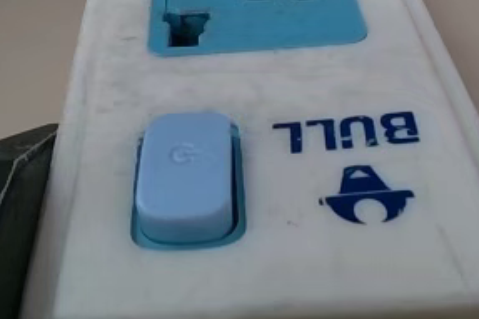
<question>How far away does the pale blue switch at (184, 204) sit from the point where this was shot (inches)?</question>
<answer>2.8 in</answer>
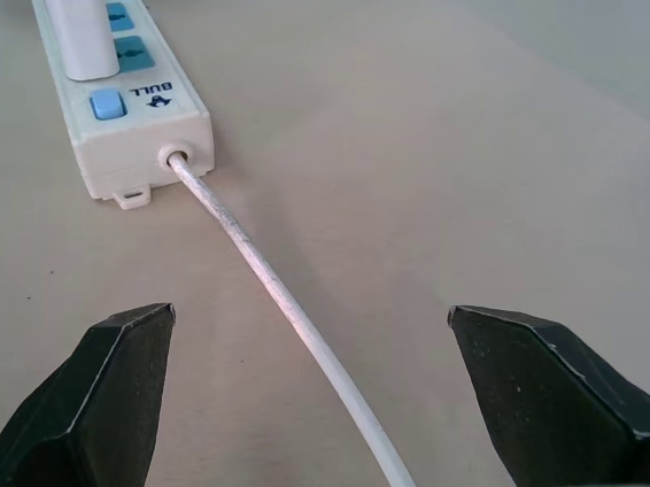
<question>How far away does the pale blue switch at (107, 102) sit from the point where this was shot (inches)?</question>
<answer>7.4 in</answer>
